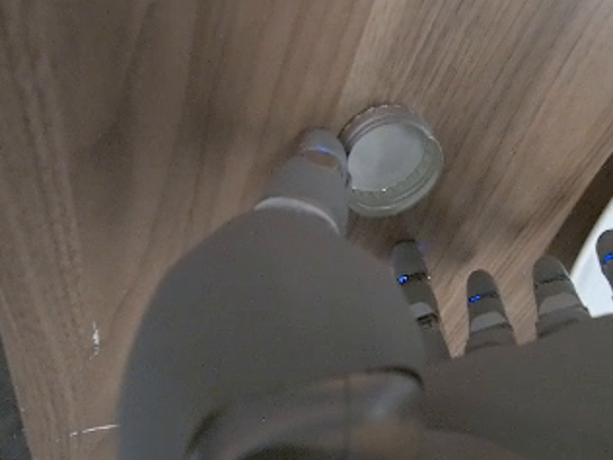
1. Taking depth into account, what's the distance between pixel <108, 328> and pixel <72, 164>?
about 7.2 centimeters
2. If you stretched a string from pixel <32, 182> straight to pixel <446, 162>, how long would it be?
about 13.0 centimeters
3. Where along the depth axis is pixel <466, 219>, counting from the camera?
about 17.2 centimeters
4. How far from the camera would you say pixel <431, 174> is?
about 14.9 centimeters
